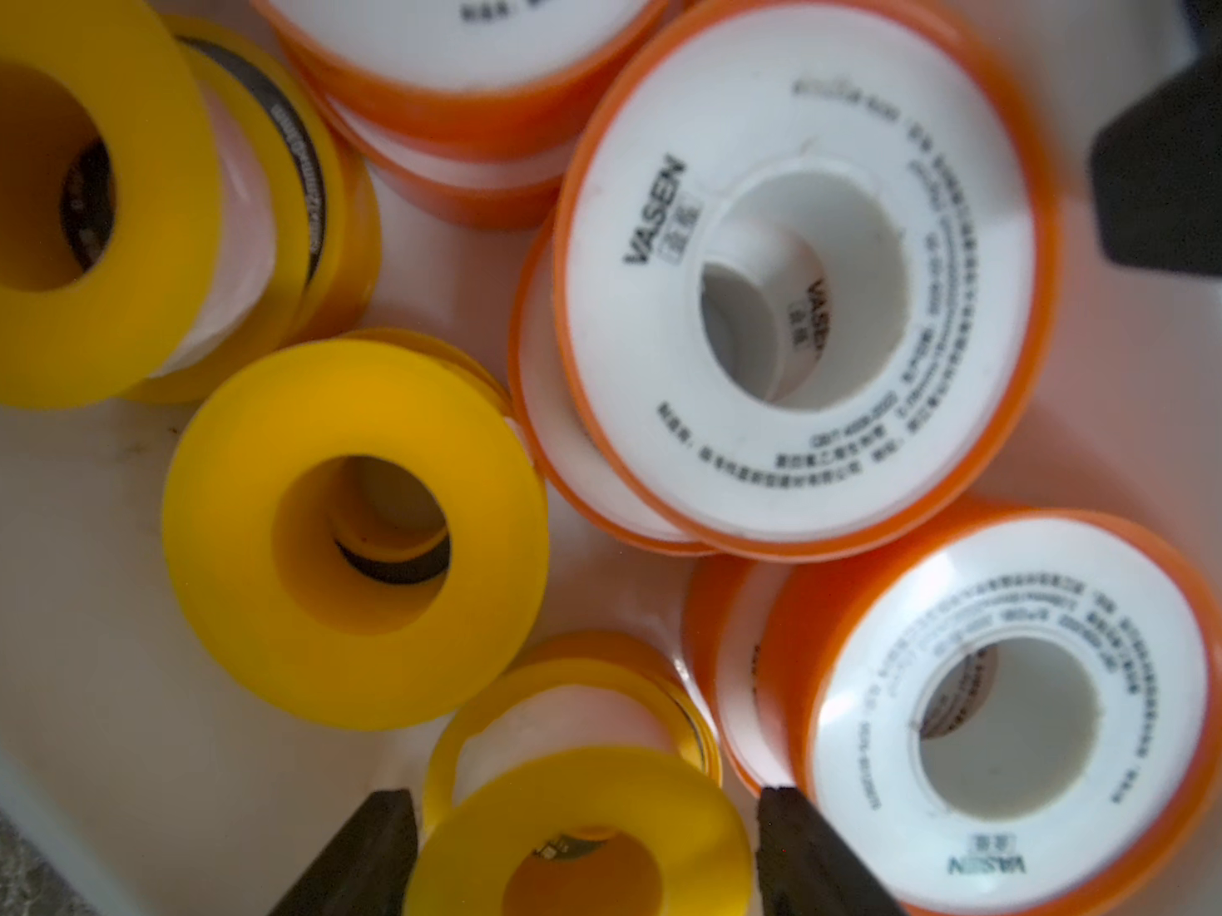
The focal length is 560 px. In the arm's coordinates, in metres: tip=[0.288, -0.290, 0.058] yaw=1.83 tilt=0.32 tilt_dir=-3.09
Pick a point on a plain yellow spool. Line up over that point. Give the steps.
Plain yellow spool: pixel (680, 858)
Where the gripper would land: (582, 814)
Offset right in the picture ≈ 0.015 m
Offset up in the picture ≈ -0.002 m
Picture right, in the arm's axes = (cos(yaw), sin(yaw)) = (cos(1.83), sin(1.83)) = (-0.256, 0.967)
Picture up, in the arm's axes = (-sin(yaw), cos(yaw)) = (-0.967, -0.256)
Move = offset right × picture right + offset up × picture up = 0.015 × (-0.256, 0.967) + (-0.002) × (-0.967, -0.256) = (-0.002, 0.015) m
Goal = tip + move = (0.288, -0.290) + (-0.002, 0.015) = (0.286, -0.275) m
Length of the move = √((-0.002)² + 0.015²) = 0.015 m
Lined up to begin with (within 0.02 m)? 0.015 < 0.02, so yes
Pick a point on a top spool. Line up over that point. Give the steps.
Top spool: pixel (823, 247)
Where the gripper would land: (582, 814)
Offset right in the picture ≈ 0.039 m
Offset up in the picture ≈ 0.087 m
Picture right, in the arm's axes = (cos(yaw), sin(yaw)) = (cos(1.83), sin(1.83)) = (-0.256, 0.967)
Picture up, in the arm's axes = (-sin(yaw), cos(yaw)) = (-0.967, -0.256)
Move = offset right × picture right + offset up × picture up = 0.039 × (-0.256, 0.967) + 0.087 × (-0.967, -0.256) = (-0.094, 0.015) m
Goal = tip + move = (0.288, -0.290) + (-0.094, 0.015) = (0.194, -0.275) m
Length of the move = √((-0.094)² + 0.015²) = 0.095 m
Lined up to begin with (within 0.02 m)? 0.095 ≥ 0.02, so no
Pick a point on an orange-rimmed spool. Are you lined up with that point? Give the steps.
Orange-rimmed spool: pixel (1017, 864)
Where the gripper would land: (582, 814)
Offset right in the picture ≈ 0.073 m
Offset up in the picture ≈ -0.008 m
Picture right, in the arm's axes = (cos(yaw), sin(yaw)) = (cos(1.83), sin(1.83)) = (-0.256, 0.967)
Picture up, in the arm's axes = (-sin(yaw), cos(yaw)) = (-0.967, -0.256)
Move = offset right × picture right + offset up × picture up = 0.073 × (-0.256, 0.967) + (-0.008) × (-0.967, -0.256) = (-0.011, 0.073) m
Goal = tip + move = (0.288, -0.290) + (-0.011, 0.073) = (0.277, -0.217) m
Length of the move = √((-0.011)² + 0.073²) = 0.074 m
Lined up (within 0.02 m)? 0.074 ≥ 0.02, so no
